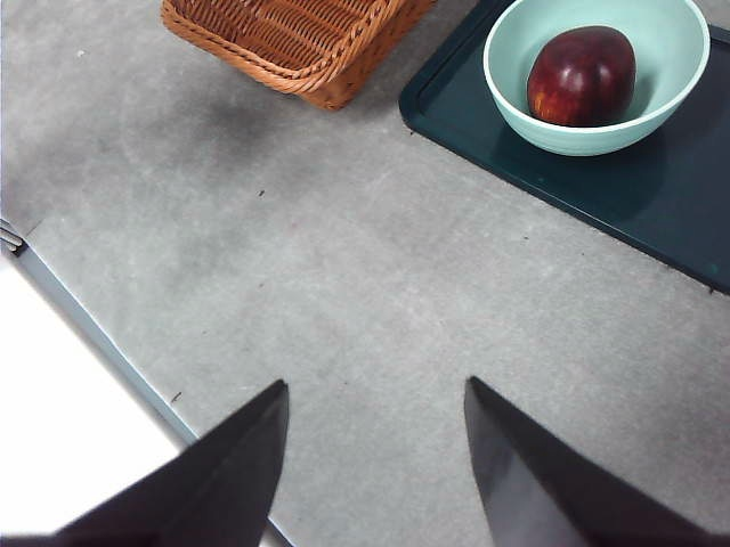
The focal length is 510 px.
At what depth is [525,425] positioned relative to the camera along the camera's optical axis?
0.095 m

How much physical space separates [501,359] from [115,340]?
10.67 inches

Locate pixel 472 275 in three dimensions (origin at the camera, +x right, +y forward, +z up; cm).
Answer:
(6.2, 32.2, -0.2)

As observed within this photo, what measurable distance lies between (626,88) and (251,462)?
30.2cm

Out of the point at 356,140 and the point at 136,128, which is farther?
the point at 136,128

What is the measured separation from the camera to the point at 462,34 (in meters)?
0.400

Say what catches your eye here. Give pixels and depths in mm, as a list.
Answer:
- dark tray (548, 184): 329 mm
- teal bowl (502, 51): 328 mm
- dark maroon plum (582, 76): 296 mm

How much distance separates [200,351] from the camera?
35.2 cm

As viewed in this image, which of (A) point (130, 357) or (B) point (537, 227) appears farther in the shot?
(A) point (130, 357)

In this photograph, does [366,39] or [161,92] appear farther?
[161,92]

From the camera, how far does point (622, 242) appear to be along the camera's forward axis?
1.007ft

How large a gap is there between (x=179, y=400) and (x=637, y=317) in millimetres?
286

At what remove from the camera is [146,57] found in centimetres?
49.8

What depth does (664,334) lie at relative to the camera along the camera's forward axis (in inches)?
11.05

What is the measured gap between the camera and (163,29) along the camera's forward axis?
1.671ft

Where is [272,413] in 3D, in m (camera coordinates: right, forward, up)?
(-0.021, 0.105, -0.029)

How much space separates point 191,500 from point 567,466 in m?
0.057

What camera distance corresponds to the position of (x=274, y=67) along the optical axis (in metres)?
0.357
